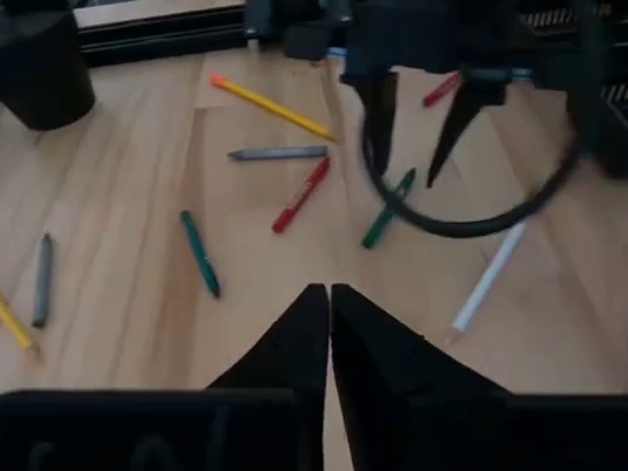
What planar move lines the claw up with the yellow pencil located at (x=217, y=78), no forward motion? Use cm. Answer: 9.7 centimeters to the left, then 4.7 centimeters up
How far off are the gripper fingertips from the grey crayon located at (x=315, y=151)? Use cm. Answer: about 29.2 centimeters
